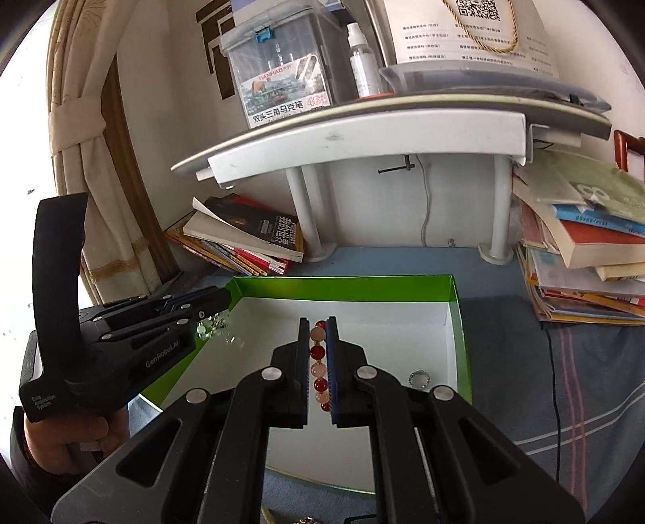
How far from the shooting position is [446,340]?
22.8cm

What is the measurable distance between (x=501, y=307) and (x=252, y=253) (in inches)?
15.80

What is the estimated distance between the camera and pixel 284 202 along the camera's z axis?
530 millimetres

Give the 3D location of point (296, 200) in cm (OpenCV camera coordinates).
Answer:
(-4.1, -11.0, 43.8)

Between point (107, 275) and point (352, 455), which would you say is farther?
point (107, 275)

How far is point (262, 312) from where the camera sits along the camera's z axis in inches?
12.87

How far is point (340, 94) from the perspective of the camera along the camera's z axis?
0.252 meters

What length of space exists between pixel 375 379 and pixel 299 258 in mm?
360

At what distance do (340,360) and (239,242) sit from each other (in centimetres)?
36.7

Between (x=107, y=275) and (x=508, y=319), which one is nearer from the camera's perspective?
(x=508, y=319)

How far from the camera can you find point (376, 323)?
0.904ft

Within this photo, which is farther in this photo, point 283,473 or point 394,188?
point 394,188

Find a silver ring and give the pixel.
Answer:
(419, 379)

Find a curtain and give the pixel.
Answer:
(93, 161)

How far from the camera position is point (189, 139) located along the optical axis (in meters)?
0.515

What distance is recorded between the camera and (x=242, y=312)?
1.063ft

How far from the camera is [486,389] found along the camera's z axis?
0.567 ft

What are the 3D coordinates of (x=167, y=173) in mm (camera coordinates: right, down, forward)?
(-353, -206, 474)

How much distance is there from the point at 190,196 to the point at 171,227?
4.02 inches
